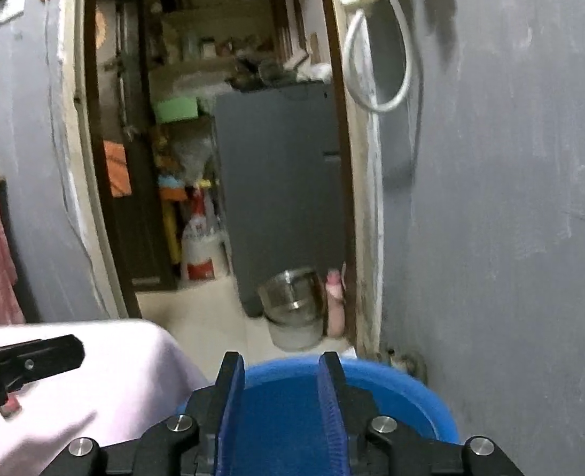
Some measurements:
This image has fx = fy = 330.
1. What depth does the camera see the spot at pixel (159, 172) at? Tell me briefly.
Maybe 1537 mm.
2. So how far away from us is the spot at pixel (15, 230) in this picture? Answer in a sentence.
The spot at pixel (15, 230) sits about 643 mm away.
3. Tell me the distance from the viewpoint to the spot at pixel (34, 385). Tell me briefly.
Approximately 217 mm.
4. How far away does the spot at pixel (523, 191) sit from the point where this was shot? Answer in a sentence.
I'd say 441 mm.
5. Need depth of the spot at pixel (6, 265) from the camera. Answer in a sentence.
I'd estimate 576 mm.
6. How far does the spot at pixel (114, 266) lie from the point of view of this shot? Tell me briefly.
795 mm from the camera.
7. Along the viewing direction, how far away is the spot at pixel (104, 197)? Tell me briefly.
Somewhere near 775 mm.
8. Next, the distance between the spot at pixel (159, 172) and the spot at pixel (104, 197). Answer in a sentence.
I get 810 mm.
